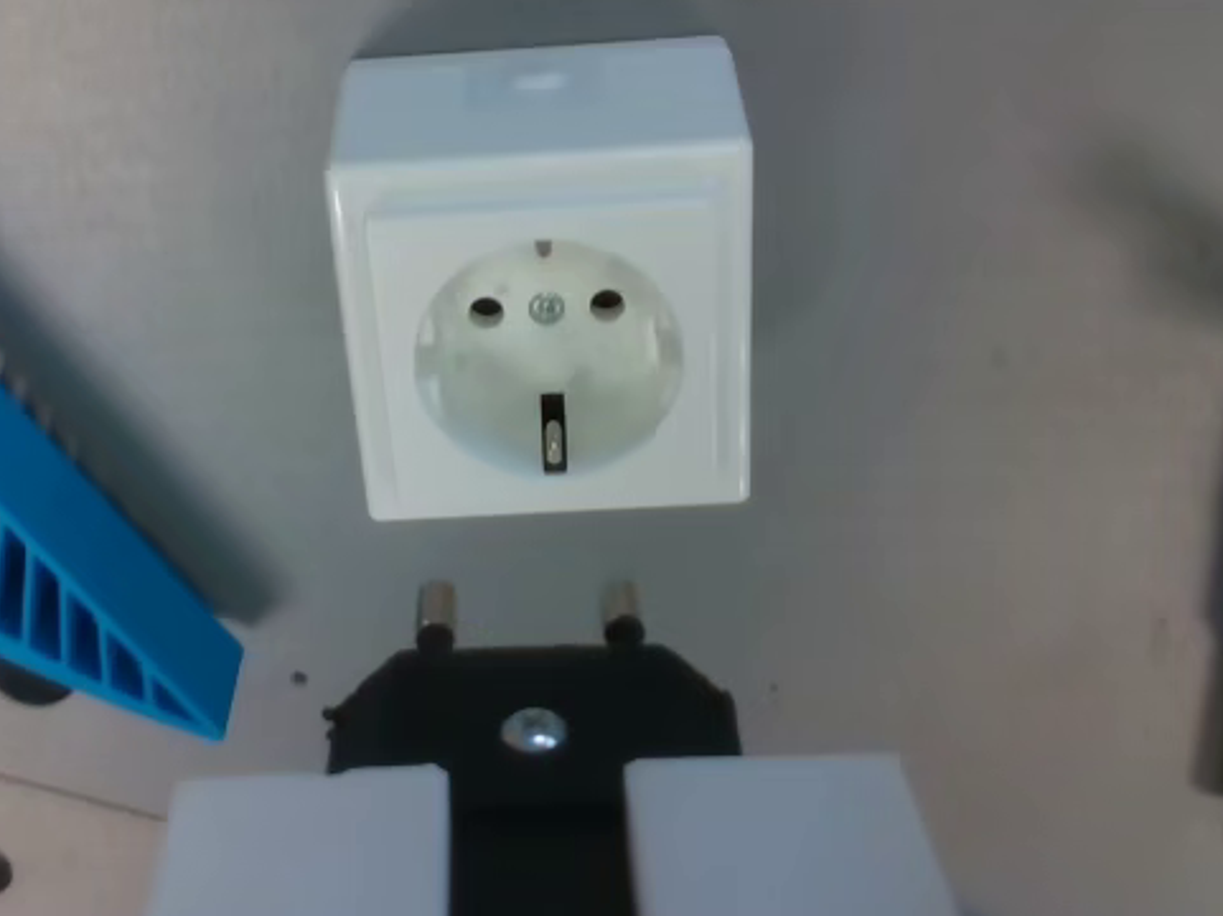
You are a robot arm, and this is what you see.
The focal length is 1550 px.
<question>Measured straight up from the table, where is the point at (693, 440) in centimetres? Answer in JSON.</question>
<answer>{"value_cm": 4.8}</answer>
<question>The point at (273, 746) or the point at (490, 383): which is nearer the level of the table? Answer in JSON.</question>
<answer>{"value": "point at (273, 746)"}</answer>
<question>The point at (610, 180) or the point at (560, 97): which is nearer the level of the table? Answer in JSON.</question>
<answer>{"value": "point at (560, 97)"}</answer>
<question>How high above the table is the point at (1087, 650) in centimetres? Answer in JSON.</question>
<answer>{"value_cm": 0.0}</answer>
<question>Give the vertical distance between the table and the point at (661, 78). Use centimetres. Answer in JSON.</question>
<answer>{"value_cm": 1.9}</answer>
